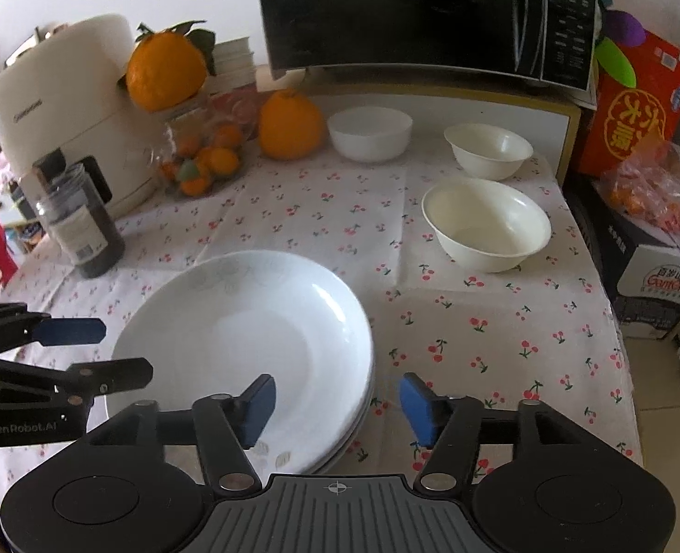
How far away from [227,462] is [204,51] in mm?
459

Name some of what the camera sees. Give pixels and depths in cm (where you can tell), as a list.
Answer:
- snack bag (651, 196)
- dark jar (80, 224): 29.5 cm
- white appliance (64, 103)

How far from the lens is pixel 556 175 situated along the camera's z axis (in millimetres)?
495

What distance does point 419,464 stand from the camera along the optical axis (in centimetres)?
18.3

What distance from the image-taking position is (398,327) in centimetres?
25.7

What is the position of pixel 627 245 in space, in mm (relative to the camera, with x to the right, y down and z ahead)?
(489, -62, 436)

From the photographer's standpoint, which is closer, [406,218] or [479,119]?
[406,218]

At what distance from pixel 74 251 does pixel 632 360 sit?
960 millimetres

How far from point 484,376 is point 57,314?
1.444ft

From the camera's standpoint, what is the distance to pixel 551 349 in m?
0.226

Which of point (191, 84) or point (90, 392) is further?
point (191, 84)

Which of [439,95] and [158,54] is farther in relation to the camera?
[439,95]

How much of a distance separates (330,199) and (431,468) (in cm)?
35.1

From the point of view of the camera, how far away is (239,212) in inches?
15.08

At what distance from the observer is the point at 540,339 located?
23.4 cm

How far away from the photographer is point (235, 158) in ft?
1.391

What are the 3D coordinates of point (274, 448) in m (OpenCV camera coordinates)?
(-0.038, 0.097, 0.177)

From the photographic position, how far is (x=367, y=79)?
0.480 metres
